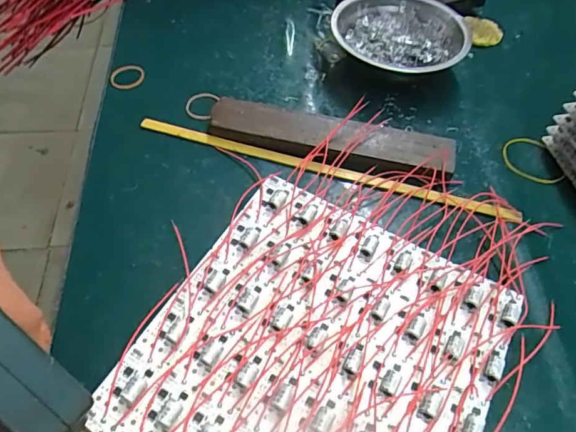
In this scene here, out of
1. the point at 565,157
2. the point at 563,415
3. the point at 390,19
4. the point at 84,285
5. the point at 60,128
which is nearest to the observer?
the point at 563,415

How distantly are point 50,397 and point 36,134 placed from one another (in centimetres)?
140.5

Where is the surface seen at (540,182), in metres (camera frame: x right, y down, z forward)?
(0.211, -0.028, 0.384)

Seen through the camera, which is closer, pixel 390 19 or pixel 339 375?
pixel 339 375

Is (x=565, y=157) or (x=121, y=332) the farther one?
(x=565, y=157)

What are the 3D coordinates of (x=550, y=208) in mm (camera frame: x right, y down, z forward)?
(208, -6, 365)

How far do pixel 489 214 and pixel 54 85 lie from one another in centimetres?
154.4

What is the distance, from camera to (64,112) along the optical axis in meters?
1.49

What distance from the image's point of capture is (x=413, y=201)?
366 millimetres

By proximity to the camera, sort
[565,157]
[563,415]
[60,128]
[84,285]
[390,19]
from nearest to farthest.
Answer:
1. [563,415]
2. [84,285]
3. [565,157]
4. [390,19]
5. [60,128]

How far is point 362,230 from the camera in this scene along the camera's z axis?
1.130 feet

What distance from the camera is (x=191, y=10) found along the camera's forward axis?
549 millimetres

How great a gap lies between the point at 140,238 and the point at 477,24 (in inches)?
16.53

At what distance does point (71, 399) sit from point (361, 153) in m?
0.27

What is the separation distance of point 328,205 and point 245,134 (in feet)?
0.31

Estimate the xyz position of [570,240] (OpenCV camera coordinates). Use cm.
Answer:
(21.5, 1.8, 35.0)

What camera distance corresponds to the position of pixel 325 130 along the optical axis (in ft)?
1.26

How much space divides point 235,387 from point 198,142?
8.15 inches

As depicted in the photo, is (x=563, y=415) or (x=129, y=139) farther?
(x=129, y=139)

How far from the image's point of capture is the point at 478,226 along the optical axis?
1.115ft

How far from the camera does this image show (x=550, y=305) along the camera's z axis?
1.046ft

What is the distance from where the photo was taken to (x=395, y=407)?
0.895 feet

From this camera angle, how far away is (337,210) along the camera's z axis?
0.35 m
